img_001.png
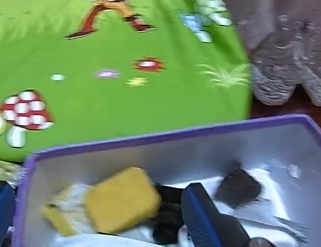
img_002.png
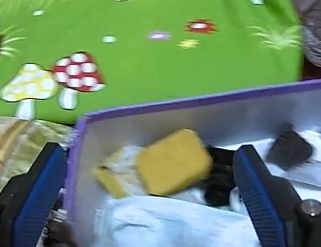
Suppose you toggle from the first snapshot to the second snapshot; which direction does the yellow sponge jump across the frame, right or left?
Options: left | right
right
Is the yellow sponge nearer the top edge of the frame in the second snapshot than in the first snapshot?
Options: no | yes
yes
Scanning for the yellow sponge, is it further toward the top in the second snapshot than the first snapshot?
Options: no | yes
yes
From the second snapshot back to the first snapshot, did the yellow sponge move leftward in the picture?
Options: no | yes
yes
